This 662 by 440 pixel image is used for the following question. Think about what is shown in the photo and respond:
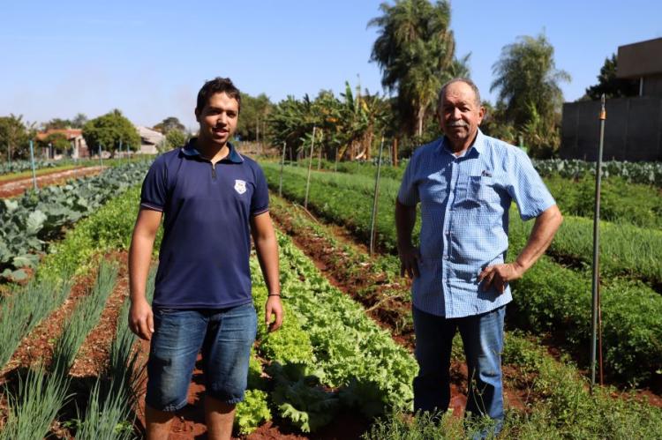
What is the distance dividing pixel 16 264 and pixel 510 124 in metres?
41.4

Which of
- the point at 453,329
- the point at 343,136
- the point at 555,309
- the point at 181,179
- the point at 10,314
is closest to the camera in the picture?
the point at 181,179

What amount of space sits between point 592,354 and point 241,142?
61.6 m

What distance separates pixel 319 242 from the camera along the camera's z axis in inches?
423

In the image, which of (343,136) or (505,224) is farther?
(343,136)

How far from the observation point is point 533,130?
36.6 metres

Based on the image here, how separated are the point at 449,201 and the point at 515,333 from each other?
11.5 feet

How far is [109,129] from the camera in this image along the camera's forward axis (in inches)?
2638

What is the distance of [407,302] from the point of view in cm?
686

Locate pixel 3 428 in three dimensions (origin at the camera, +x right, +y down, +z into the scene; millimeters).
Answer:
(-1424, 911, 2623)

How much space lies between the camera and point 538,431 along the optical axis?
2828mm

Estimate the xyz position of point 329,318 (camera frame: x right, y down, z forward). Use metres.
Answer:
(-0.01, 0.90, 5.46)

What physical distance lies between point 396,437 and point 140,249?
143cm

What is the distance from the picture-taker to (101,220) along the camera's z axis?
9133mm

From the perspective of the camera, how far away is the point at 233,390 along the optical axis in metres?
2.92

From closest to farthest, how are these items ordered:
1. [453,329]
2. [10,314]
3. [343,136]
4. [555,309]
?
[453,329] → [10,314] → [555,309] → [343,136]

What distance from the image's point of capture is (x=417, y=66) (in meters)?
45.9

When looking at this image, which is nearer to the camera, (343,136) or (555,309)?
(555,309)

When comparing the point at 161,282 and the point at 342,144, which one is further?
the point at 342,144

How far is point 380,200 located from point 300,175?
9996 millimetres

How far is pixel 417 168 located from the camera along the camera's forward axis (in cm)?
329

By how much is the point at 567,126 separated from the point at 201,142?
114 feet

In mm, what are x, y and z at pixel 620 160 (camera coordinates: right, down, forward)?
(14438, -2954, 30094)
